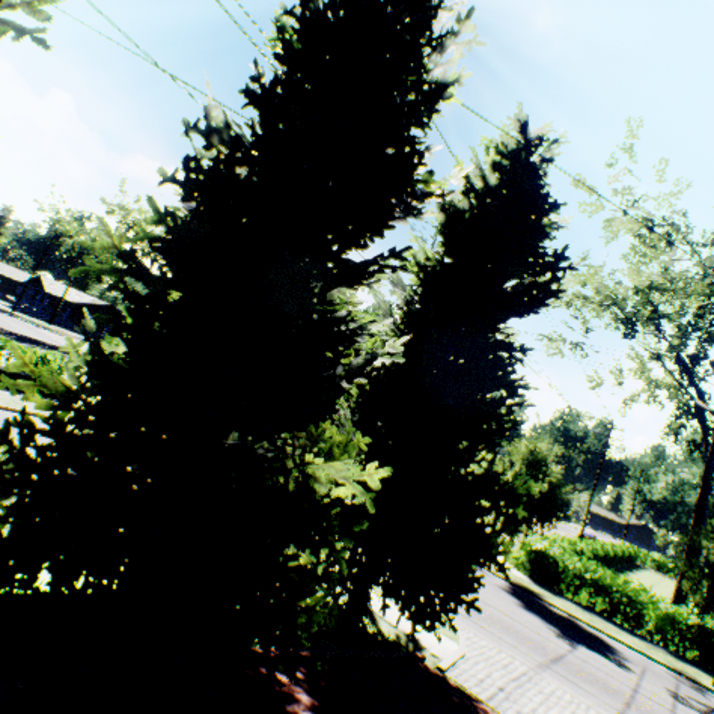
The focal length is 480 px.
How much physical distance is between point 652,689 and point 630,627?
28.0 ft

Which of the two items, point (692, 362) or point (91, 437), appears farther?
point (692, 362)

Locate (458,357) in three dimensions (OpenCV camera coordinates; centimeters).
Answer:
(238, -4, 1112)

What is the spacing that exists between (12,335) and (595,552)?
162 ft

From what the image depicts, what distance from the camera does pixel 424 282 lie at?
10559 mm

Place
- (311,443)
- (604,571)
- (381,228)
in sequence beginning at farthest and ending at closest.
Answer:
(604,571)
(311,443)
(381,228)

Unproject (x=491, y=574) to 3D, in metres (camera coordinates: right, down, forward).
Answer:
(5.98, 9.44, 21.84)

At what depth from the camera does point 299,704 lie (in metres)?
5.90

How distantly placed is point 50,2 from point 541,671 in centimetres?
1549

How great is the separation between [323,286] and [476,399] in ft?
18.9

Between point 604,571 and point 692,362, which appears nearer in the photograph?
point 604,571

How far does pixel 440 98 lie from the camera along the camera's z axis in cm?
693

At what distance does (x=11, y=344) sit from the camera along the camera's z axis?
5.99 meters

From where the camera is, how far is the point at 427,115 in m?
7.16

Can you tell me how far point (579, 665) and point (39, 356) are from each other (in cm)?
2329

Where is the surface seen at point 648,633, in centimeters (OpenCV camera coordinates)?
(1240, 1158, 2105)

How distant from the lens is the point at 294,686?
6283mm

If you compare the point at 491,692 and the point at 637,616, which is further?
the point at 637,616

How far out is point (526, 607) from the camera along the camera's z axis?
18.4 m

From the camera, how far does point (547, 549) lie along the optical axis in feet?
80.5

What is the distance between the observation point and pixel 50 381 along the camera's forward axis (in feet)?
19.9

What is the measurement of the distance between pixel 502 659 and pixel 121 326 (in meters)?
12.0

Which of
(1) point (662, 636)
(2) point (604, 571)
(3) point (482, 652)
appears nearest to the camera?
(3) point (482, 652)
